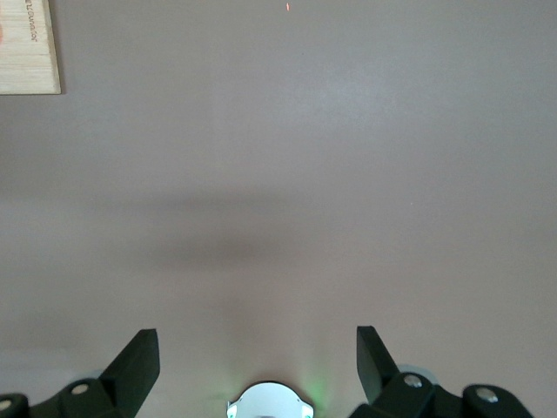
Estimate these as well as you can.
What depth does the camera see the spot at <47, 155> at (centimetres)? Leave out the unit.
63.4
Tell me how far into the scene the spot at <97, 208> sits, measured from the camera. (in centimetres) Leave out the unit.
65.4
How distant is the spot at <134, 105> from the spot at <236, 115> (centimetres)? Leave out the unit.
18.7
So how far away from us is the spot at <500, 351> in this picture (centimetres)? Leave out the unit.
69.1
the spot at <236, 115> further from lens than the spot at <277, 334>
no
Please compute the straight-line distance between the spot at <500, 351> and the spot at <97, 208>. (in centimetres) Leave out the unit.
86.8
